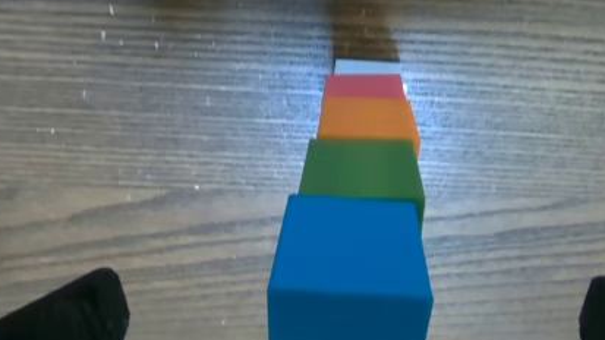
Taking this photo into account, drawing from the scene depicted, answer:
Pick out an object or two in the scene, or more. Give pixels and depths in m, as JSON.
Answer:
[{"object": "blue cube", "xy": [352, 292], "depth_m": 0.086}]

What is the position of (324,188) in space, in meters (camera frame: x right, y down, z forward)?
(0.005, 0.004, 0.105)

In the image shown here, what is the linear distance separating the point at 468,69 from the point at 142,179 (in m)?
0.148

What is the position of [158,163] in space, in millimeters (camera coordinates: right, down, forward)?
(-62, -3, 216)

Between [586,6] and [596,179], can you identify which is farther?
[596,179]

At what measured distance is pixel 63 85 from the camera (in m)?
0.203

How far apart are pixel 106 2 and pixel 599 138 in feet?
0.672

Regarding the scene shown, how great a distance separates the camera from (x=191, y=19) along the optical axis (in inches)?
7.27

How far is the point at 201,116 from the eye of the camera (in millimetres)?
204

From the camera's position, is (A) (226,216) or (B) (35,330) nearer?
(B) (35,330)

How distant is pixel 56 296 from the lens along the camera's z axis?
3.50 inches

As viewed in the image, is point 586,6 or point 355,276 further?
point 586,6

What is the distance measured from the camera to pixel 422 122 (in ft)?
0.640

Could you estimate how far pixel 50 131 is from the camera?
214 mm

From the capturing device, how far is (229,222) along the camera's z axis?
228mm

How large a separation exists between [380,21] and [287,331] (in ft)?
0.413

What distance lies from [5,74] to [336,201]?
6.59 inches

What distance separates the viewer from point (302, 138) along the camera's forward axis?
204mm
